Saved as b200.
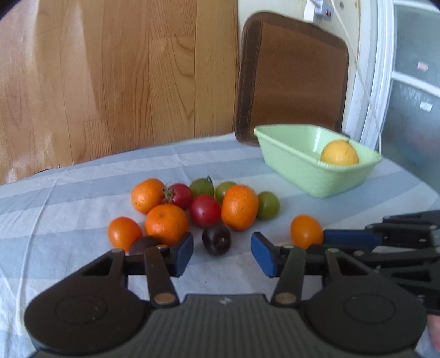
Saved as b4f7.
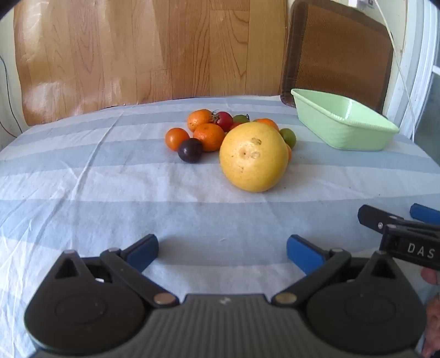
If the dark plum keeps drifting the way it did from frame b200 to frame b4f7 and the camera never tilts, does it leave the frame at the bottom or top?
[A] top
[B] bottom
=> A
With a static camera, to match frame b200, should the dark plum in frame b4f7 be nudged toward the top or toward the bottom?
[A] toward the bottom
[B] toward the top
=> A
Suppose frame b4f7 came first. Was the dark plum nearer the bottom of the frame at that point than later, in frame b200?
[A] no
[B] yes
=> A
